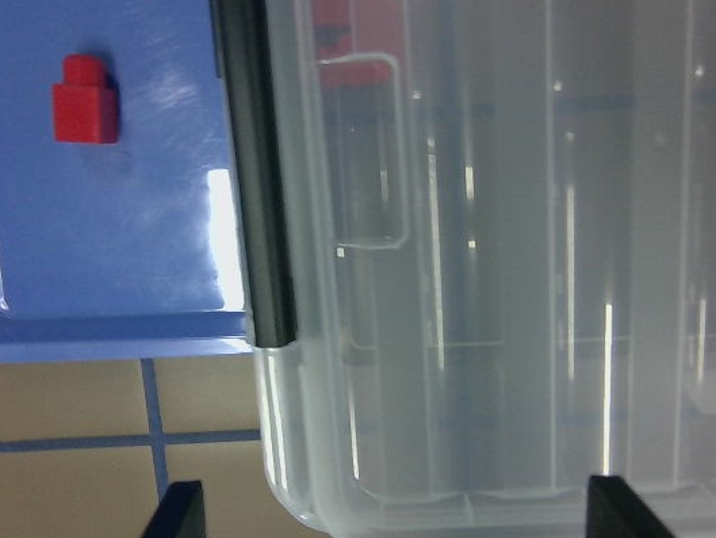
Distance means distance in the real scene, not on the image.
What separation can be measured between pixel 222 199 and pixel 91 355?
147 mm

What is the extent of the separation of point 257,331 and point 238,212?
5.5 centimetres

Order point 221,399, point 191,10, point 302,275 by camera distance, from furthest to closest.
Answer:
point 221,399 > point 191,10 > point 302,275

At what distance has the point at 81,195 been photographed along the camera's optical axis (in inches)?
17.57

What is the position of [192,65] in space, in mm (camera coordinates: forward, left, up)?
(428, 113, 139)

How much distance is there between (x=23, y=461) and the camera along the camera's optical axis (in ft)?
1.616

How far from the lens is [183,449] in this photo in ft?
1.619

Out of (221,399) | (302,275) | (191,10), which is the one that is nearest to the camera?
(302,275)

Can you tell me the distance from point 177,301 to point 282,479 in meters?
0.198

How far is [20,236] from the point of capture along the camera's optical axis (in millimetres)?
450

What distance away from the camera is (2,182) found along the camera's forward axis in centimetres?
44.1

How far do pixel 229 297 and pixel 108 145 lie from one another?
13.7 centimetres

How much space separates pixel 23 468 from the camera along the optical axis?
0.494m

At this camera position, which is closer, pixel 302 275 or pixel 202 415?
pixel 302 275

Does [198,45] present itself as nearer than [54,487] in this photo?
Yes

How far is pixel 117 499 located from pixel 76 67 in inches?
13.08

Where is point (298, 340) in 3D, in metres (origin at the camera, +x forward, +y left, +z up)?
(0.296, 0.028, -0.034)

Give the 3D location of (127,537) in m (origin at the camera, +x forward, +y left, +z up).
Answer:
(0.510, 0.188, -0.220)

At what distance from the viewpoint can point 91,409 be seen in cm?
48.4

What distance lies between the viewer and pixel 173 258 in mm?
457

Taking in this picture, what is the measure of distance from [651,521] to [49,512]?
0.510 m

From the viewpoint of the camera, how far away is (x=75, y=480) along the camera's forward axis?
49.8cm

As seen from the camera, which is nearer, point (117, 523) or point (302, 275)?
point (302, 275)
